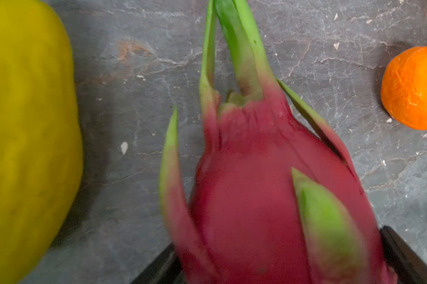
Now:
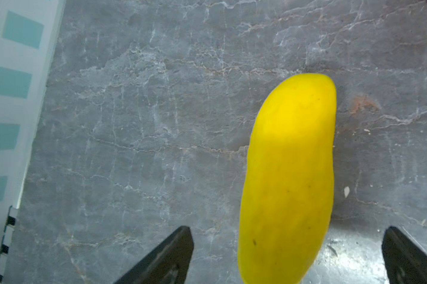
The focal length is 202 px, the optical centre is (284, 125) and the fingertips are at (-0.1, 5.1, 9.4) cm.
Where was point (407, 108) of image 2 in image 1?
[181, 50]
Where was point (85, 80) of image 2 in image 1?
out of view
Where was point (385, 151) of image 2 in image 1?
[164, 95]
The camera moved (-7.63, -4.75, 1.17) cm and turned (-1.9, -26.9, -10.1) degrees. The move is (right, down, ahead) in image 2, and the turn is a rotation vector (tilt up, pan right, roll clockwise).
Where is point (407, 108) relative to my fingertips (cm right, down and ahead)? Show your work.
Match in image 1: (181, 50)
Lens distortion: small
Corrected for the turn = (181, 50) rotated by (1.9, 26.9, 10.1) degrees = (296, 42)
Shift in x = 296 - 407 = -111 px
Pixels from centre = 296 - 284 = 12 px
Depth = (focal length * move right - pixels from centre * move ahead) / shift = (202 * (-7.63) - 12 * 1.17) / (-111) = (-1541.26 - 14.04) / (-111) = -1555.3 / (-111) = 14.0 cm
Right of the camera = (x - centre x) * depth / focal length = (407 - 284) * 14.0 / 202 = 8.5 cm
Down from the camera = (y - centre y) * depth / focal length = (108 - 125) * 14.0 / 202 = -1.2 cm
From the fingertips = (right, down, depth) - fingertips = (8.5, -1.2, 14.0) - (-0.1, 5.1, 9.4) = (8.6, -6.3, 4.6) cm
Would closing now pinch that exact spot? no
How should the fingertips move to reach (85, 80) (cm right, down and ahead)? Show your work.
Match in image 1: out of view, so can't triangulate
Estimated depth ≈ 19.4 cm
Right of the camera ≈ -19.2 cm
Down from the camera ≈ -4.0 cm
From the fingertips = (right, down, depth) - fingertips = (-19.2, -4.0, 19.4) - (-0.1, 5.1, 9.4) = (-19.1, -9.1, 10.0) cm
Would closing now pinch that exact spot? no
